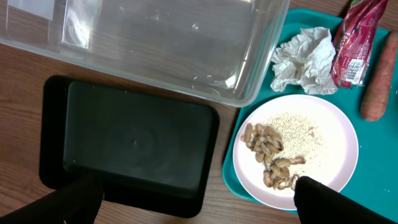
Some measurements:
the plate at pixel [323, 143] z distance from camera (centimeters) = 31.5
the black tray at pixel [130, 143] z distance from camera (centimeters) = 34.7
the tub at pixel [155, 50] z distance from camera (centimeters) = 31.8
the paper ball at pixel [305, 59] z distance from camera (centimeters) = 26.9
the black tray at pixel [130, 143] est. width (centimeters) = 18.3
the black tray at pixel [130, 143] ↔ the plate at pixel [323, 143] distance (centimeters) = 31.6
